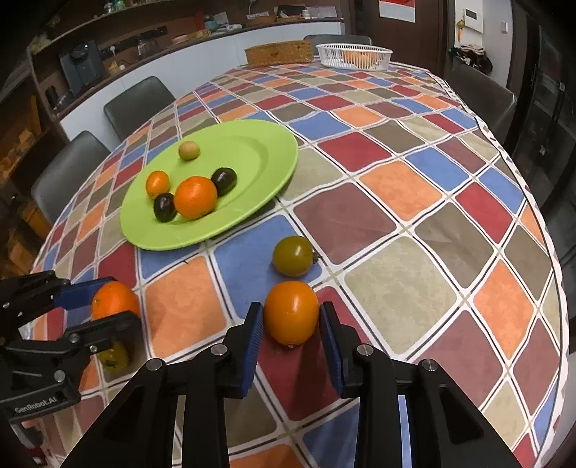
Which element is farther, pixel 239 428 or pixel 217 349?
pixel 239 428

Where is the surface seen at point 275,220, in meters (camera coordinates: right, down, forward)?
(-0.013, -0.024, 0.188)

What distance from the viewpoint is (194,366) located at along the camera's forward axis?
6.7 cm

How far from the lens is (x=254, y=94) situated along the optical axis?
1.349 feet

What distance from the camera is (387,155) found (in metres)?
0.225

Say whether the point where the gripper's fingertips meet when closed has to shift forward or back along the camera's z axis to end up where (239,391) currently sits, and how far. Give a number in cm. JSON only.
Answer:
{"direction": "back", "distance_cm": 6.4}

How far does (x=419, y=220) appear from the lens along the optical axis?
0.560 feet

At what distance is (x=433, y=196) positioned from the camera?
0.184m

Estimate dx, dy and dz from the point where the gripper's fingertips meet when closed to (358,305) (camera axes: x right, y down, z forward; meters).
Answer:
(0.043, 0.001, 0.011)

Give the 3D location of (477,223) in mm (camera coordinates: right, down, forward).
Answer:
(183, -24, 160)

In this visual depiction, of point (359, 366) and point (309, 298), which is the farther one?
point (309, 298)

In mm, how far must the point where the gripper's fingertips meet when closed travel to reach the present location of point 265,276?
40

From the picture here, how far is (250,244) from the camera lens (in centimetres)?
17.8

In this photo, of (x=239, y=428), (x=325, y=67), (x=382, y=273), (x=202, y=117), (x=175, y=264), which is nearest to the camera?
(x=239, y=428)

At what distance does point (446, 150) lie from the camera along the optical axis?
0.228 m

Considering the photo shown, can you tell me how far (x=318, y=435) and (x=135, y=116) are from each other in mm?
1245

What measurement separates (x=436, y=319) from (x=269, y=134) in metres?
0.258

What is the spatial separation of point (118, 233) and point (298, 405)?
0.885 feet

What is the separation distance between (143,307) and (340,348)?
166 millimetres

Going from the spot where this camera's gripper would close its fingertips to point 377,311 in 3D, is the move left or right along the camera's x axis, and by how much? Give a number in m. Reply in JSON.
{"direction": "right", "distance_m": 0.056}

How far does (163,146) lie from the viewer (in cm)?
32.9

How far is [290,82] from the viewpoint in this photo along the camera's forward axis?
0.441 meters

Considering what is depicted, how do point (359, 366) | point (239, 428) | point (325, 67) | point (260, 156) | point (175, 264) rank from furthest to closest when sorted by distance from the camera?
1. point (325, 67)
2. point (260, 156)
3. point (175, 264)
4. point (239, 428)
5. point (359, 366)

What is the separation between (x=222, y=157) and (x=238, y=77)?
0.599 metres

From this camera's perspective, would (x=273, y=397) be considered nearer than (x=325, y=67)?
Yes

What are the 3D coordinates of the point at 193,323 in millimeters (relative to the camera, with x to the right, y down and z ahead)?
(-71, 55, 145)

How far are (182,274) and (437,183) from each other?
0.868 feet
